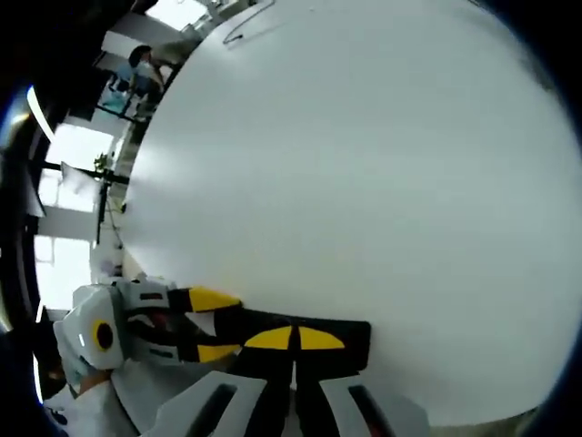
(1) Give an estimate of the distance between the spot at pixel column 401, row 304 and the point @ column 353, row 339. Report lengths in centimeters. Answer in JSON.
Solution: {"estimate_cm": 4.1}
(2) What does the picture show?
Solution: It shows two yellow-tipped grippers near a dark object at the edge of a large white table in a bright room.
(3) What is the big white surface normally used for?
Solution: It looks like a tabletop, which is normally used for placing and working on things.
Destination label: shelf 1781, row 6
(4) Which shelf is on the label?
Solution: Shelf 1781
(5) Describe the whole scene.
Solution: A wide fisheye view shows a mostly empty white tabletop, with gripper fingers with yellow tips at the bottom and another yellow-tipped gripper at the lower left. A dark, elongated object lies by the grippers. Along the left side is a room with bright windows, a plant and a person in the background.
